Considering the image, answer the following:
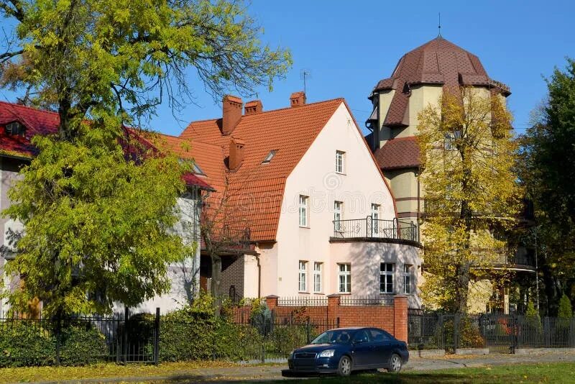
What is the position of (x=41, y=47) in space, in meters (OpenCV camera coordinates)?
(-6.67, -3.90, 23.92)

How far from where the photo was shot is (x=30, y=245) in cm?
2408

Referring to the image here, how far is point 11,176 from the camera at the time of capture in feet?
94.6

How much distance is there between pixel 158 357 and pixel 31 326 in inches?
165

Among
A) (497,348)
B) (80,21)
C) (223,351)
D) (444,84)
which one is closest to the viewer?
(80,21)

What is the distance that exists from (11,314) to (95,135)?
215 inches

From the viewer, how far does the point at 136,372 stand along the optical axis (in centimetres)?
2444

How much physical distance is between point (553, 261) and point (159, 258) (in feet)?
99.6

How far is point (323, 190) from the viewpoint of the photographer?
42969 mm

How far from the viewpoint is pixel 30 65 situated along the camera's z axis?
1309 inches

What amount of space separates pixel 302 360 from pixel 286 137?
2137 centimetres

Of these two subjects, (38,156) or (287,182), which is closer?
(38,156)

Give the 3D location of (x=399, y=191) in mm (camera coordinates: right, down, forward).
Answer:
(6788, -22, 53656)

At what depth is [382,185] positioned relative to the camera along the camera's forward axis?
46906 millimetres

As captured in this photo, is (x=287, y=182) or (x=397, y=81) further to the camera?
(x=397, y=81)

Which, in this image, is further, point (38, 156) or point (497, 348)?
point (497, 348)

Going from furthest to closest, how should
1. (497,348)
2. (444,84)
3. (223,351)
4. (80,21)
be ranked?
(444,84) → (497,348) → (223,351) → (80,21)

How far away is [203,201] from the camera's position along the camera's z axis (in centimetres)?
3612

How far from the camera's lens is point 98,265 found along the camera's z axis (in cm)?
2409

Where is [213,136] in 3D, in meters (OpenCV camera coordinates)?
(-4.12, -3.08, 49.41)

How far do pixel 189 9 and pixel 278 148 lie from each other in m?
18.2

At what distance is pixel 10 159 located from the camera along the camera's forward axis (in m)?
28.8

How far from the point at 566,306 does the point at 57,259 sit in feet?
100
